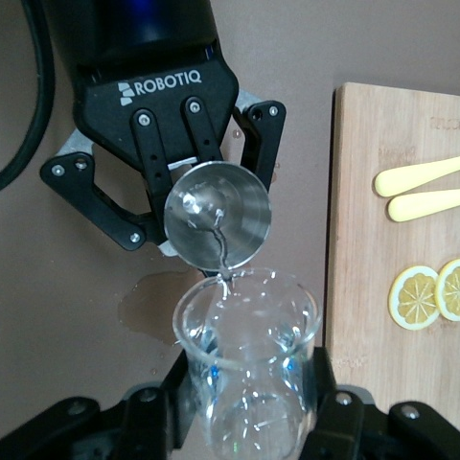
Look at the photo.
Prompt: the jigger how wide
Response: 4.1 centimeters

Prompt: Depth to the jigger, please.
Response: 15.1 centimeters

